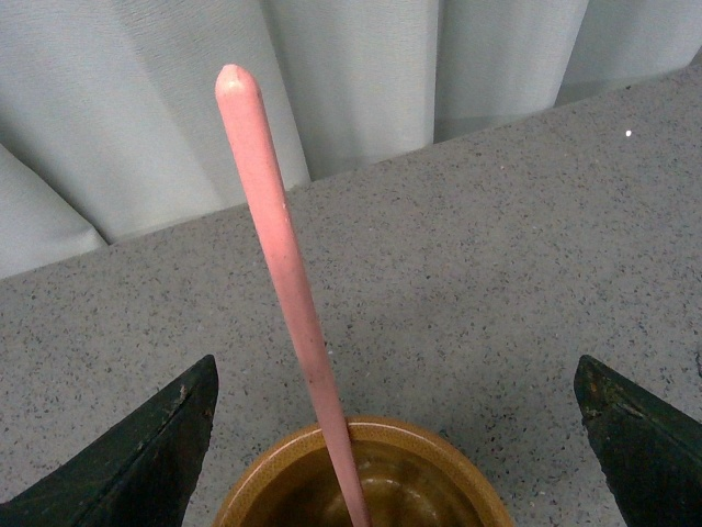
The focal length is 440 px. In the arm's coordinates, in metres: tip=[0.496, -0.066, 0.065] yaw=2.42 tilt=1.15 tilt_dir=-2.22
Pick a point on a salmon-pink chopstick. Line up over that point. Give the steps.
Salmon-pink chopstick: at (239, 101)
Where the gripper would land: (395, 410)
Error right in the image: about -0.018 m
Error up in the image: about 0.025 m
Image right, in the arm's axes = (cos(yaw), sin(yaw)) = (cos(2.42), sin(2.42)) = (-0.751, 0.661)
Image up, in the arm's axes = (-sin(yaw), cos(yaw)) = (-0.661, -0.751)
Move = error right * image right + error up * image up = -0.018 * (-0.751, 0.661) + 0.025 * (-0.661, -0.751) = (-0.003, -0.031) m
New position = tip + move = (0.496, -0.066) + (-0.003, -0.031) = (0.493, -0.097) m
Length of the move = sqrt((-0.003)^2 + (-0.031)^2) = 0.031 m
Already lined up (within 0.02 m)? 0.031 >= 0.02, so no
